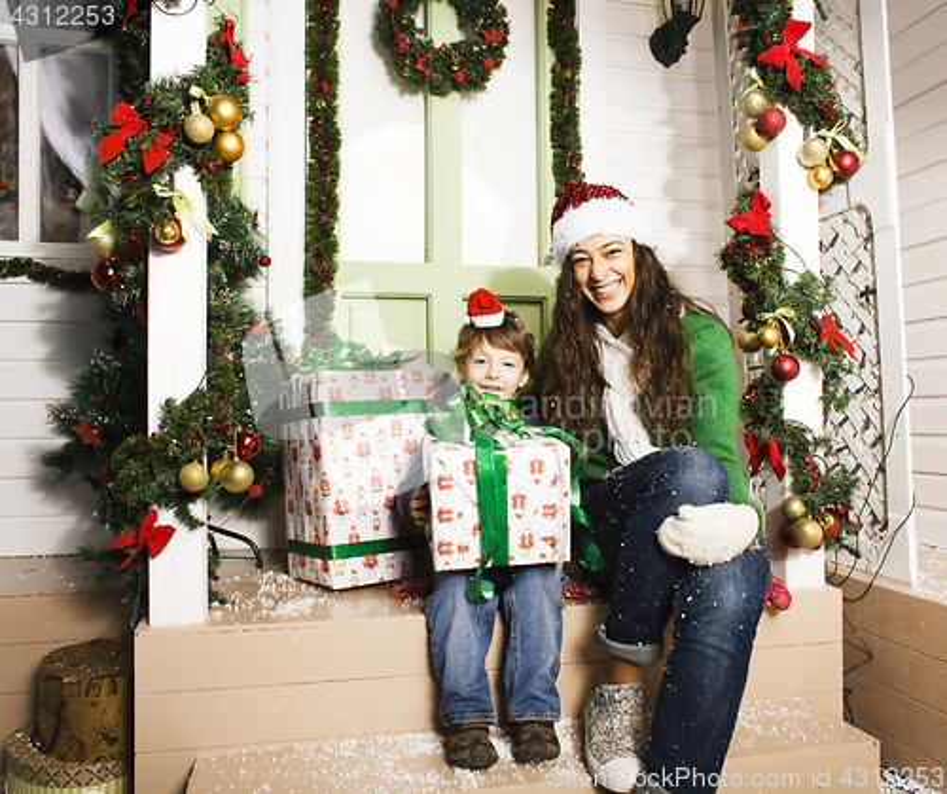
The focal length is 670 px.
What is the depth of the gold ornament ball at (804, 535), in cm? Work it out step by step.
Edge pixels: (790, 533), (823, 533)
True span ≈ 8.0 cm
Span in pixels = 823 - 790 = 33 px
Depth = focal length × true span / span in pixels = 670 × 8.0 / 33 = 162.4 cm
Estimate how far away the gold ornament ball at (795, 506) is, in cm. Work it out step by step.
Edge pixels: (787, 496), (798, 519)
True span ≈ 6.4 cm
Span in pixels = √((798 - 787)² + (519 - 496)²) = 25 px
Depth = focal length × true span / span in pixels = 670 × 6.4 / 25 = 171.5 cm
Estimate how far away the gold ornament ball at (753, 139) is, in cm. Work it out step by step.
Edge pixels: (743, 128), (763, 149)
True span ≈ 7.3 cm
Span in pixels = √((763 - 743)² + (149 - 128)²) = 29 px
Depth = focal length × true span / span in pixels = 670 × 7.3 / 29 = 168.7 cm
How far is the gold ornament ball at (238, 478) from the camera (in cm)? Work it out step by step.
Edge pixels: (218, 476), (254, 476)
True span ≈ 7.7 cm
Span in pixels = 254 - 218 = 36 px
Depth = focal length × true span / span in pixels = 670 × 7.7 / 36 = 143.3 cm
